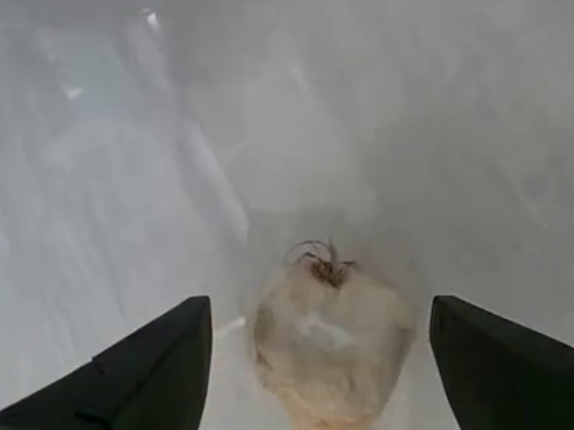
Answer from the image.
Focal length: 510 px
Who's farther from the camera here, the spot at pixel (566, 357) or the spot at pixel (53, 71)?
The spot at pixel (53, 71)
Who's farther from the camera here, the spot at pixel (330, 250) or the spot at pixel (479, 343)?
The spot at pixel (330, 250)
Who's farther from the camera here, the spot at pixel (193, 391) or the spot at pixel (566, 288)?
The spot at pixel (566, 288)
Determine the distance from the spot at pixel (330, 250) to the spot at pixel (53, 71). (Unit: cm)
~10 cm
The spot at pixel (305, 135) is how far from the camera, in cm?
~13 cm
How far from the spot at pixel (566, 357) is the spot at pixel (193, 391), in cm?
~6 cm
